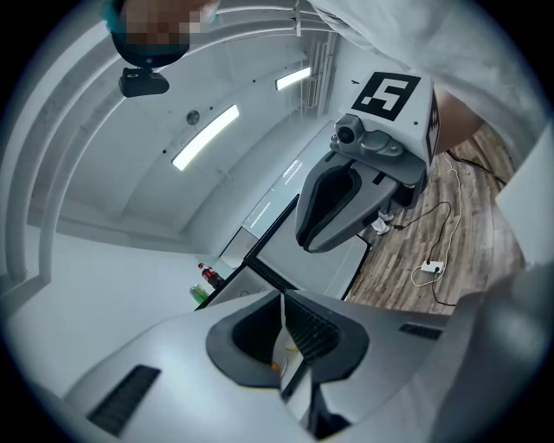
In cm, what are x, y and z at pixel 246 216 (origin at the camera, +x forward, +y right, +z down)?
(294.1, -74.5, -14.9)

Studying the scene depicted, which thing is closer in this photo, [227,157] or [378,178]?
[378,178]

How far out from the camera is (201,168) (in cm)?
226.4

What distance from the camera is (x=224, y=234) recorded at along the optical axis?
113.44 inches

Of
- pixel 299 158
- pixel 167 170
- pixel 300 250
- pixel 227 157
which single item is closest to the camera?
pixel 300 250

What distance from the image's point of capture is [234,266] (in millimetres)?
2886

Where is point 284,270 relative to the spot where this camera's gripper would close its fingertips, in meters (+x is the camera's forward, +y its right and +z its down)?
(0.399, 0.014, 0.137)

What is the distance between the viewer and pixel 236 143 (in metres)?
2.576

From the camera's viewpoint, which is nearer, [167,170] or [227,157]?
[167,170]

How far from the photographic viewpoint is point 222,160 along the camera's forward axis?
2.589 meters

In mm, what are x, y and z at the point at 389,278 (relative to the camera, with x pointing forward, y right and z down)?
(1120, 1221, 605)

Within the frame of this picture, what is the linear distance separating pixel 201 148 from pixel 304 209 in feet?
6.500

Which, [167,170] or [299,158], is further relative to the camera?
[299,158]

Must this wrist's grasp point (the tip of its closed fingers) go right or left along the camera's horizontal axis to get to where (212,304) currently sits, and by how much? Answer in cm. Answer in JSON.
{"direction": "left", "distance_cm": 25.9}

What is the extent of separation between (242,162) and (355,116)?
11.034ft

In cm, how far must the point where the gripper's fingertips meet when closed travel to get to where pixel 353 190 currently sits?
10.2

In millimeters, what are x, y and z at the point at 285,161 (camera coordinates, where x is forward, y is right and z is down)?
(3114, 161, -1566)

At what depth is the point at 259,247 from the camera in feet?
1.802

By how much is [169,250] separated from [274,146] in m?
3.348

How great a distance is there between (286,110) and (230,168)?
2.273 m

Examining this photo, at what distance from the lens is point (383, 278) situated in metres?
1.224

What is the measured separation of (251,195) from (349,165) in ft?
9.871

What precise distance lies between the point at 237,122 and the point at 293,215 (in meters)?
2.750

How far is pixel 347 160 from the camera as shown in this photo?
123mm

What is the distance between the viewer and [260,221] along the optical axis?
2.989 meters

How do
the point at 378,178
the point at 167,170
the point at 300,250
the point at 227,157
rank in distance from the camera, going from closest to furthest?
the point at 378,178 → the point at 300,250 → the point at 167,170 → the point at 227,157

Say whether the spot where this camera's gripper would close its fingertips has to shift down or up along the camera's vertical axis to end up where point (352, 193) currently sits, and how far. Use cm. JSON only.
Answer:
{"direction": "up", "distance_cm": 8.0}
